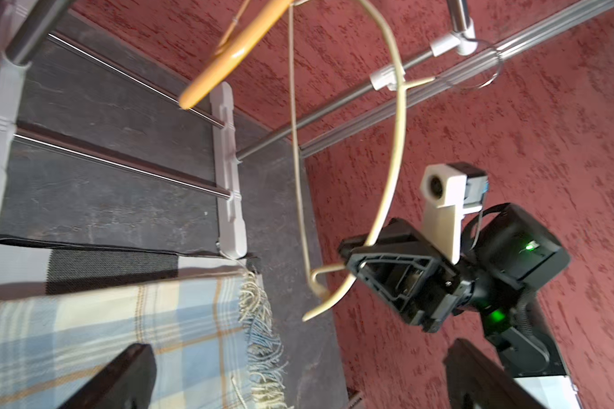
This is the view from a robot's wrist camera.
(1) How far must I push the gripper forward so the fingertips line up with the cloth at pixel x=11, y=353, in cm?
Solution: 13.1 cm.
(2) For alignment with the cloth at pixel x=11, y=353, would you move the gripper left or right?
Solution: Left.
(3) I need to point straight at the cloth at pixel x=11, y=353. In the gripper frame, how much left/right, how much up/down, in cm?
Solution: 28.0 cm to the left, 18.4 cm down.
